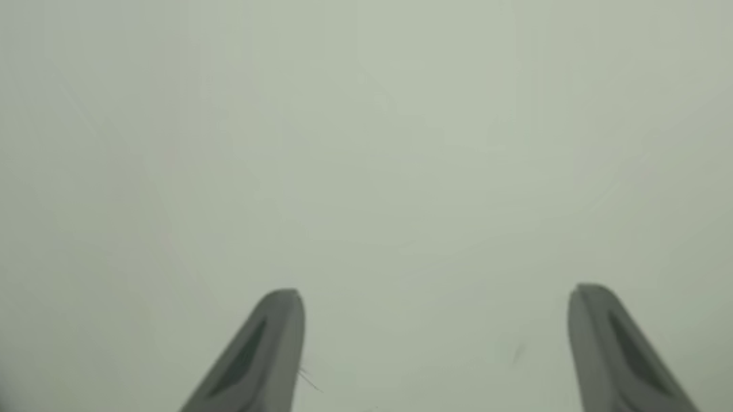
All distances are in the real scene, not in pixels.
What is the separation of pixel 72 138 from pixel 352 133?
0.331m

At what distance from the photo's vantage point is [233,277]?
785 mm

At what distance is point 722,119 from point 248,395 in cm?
60.5

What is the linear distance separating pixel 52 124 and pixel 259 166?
25.0cm

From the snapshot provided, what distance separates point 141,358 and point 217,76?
395 millimetres

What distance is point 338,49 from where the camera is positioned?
659mm

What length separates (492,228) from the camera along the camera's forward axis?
678mm

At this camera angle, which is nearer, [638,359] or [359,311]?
[638,359]

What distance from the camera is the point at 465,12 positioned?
0.615 metres

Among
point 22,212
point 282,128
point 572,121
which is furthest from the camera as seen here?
point 22,212

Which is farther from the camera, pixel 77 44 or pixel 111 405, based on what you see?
pixel 111 405

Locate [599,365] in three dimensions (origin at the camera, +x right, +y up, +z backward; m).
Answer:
(0.032, -0.022, -0.090)

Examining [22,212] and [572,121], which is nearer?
[572,121]

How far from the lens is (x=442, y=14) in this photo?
2.038 feet

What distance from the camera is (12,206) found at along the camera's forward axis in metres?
0.834

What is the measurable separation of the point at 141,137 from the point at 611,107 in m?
0.489

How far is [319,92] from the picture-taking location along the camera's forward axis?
2.231 feet

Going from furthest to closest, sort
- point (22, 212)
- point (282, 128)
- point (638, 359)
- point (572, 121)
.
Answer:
point (22, 212) → point (282, 128) → point (572, 121) → point (638, 359)

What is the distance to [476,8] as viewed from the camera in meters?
0.611

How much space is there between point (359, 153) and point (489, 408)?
1.095ft

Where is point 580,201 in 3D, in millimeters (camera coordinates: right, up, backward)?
(208, 4, -645)

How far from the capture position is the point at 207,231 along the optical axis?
772mm

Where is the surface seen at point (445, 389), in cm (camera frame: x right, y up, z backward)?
(9.3, -21.6, -76.6)
